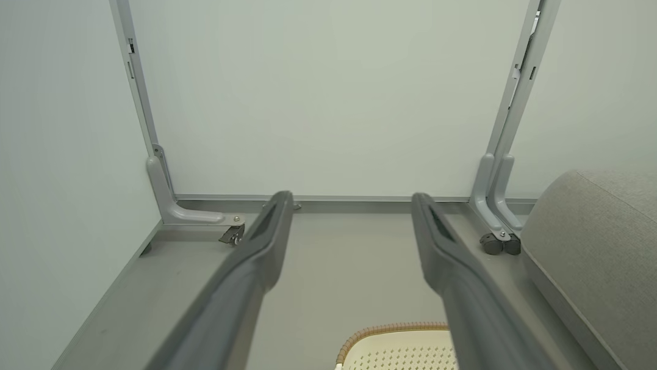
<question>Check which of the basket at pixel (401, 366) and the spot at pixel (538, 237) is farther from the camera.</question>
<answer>The spot at pixel (538, 237)</answer>
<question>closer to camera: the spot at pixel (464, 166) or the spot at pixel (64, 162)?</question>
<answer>The spot at pixel (64, 162)</answer>
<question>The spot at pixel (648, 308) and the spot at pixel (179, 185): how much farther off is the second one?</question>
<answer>48.9 cm</answer>
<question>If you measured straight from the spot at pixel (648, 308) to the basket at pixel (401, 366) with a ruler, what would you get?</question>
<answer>39.0 cm</answer>
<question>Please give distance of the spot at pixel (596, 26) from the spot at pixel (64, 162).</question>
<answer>120.3 cm</answer>
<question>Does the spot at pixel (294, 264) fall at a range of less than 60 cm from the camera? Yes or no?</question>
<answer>No</answer>
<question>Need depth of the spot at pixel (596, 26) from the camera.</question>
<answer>71.9 cm</answer>
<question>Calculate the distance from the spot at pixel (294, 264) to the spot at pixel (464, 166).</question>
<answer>58.7 cm</answer>
